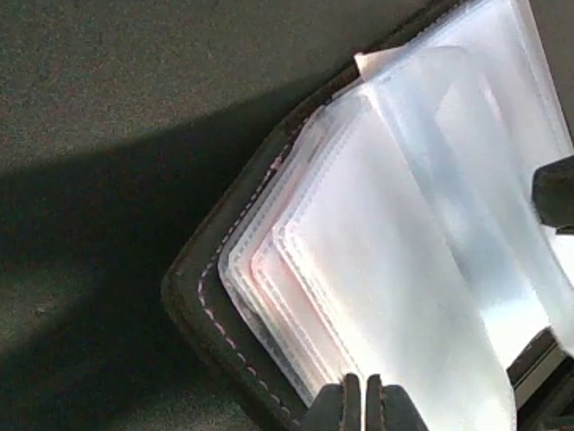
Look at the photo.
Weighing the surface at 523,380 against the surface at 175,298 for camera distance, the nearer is the surface at 175,298.
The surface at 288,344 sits 9.8 cm from the camera.
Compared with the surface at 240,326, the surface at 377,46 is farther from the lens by 6.1 cm.
